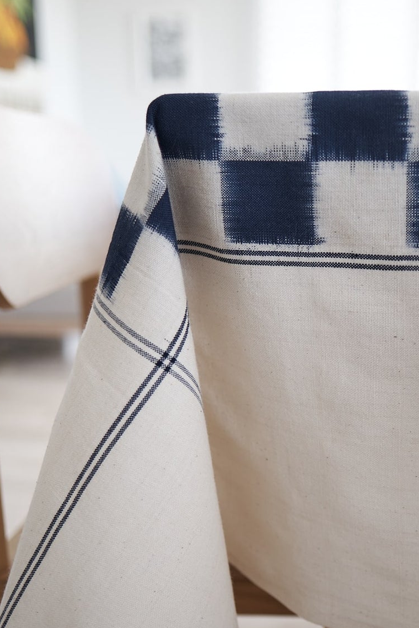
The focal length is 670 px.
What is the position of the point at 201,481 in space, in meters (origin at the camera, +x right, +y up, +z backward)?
(0.00, -0.10, -0.39)

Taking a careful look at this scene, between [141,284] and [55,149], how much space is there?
45cm

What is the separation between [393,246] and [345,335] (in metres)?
0.06

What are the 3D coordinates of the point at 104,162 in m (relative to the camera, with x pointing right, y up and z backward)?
(-0.14, 0.20, -0.93)

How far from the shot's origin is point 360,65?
3.99m

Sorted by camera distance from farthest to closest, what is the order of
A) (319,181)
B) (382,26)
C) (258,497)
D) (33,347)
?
(382,26)
(33,347)
(258,497)
(319,181)

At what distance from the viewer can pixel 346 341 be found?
15.1 inches

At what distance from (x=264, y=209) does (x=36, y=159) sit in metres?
0.41

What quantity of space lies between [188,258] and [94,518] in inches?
6.5

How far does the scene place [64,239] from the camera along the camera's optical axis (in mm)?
758

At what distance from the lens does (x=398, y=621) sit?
413mm

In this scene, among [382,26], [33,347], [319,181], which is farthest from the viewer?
[382,26]

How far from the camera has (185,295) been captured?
0.41 m

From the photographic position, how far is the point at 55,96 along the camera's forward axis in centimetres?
416

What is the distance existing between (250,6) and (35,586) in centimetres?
423

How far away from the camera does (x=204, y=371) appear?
45 centimetres

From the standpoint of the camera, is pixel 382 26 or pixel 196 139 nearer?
pixel 196 139

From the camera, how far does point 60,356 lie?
3.09 m

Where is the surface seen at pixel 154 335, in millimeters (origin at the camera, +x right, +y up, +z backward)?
(-30, -12, -376)

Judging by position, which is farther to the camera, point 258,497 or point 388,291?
point 258,497

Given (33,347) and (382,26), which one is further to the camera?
(382,26)

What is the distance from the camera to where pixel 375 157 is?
356 mm

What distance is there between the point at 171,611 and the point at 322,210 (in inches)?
9.5
